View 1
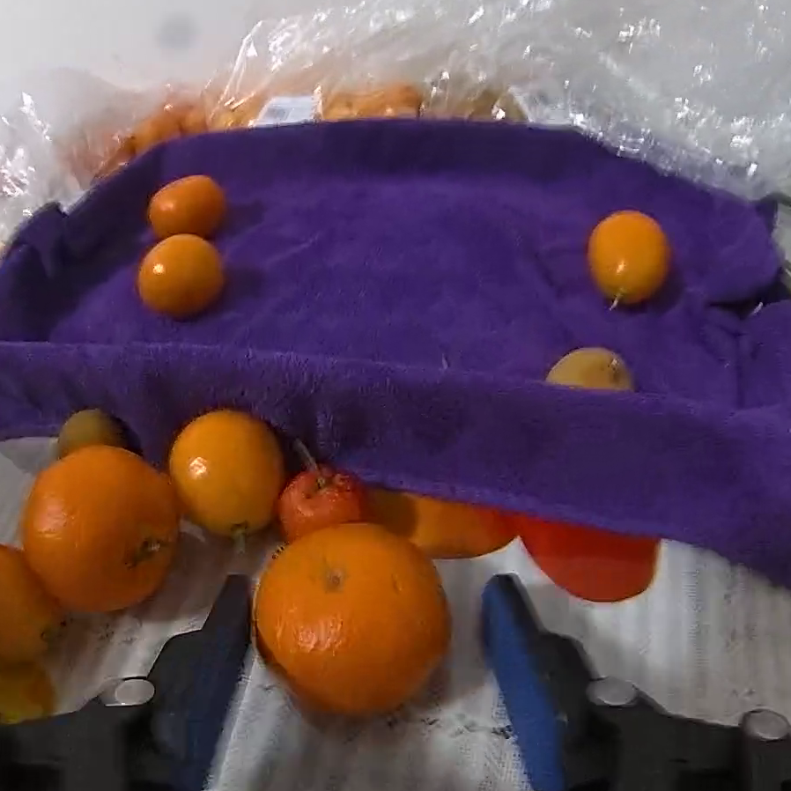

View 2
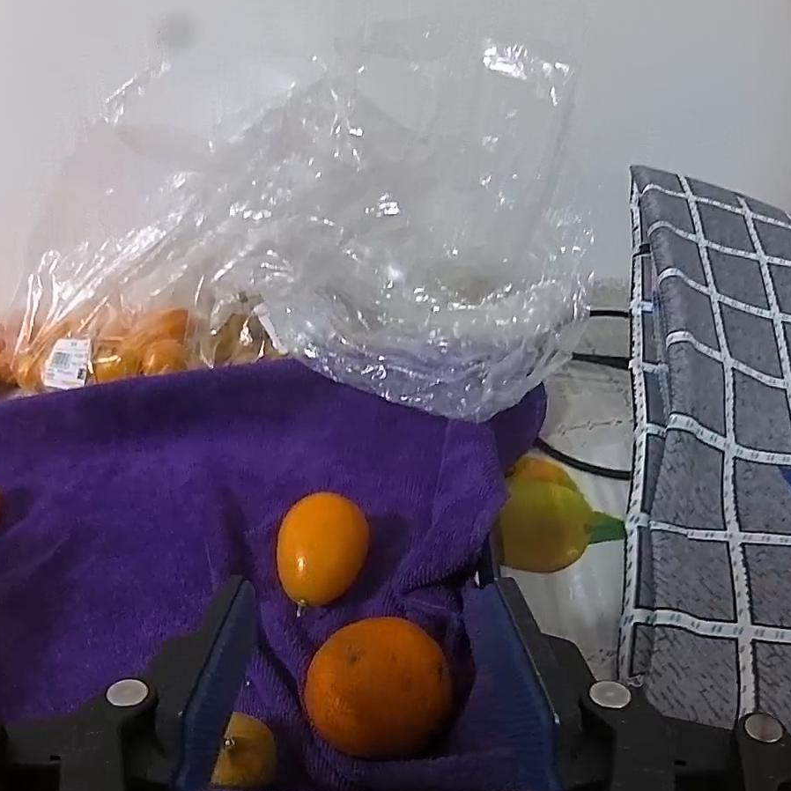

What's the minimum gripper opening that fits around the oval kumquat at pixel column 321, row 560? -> 32 millimetres
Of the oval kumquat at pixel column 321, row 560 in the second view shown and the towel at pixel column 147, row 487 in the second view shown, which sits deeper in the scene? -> the towel
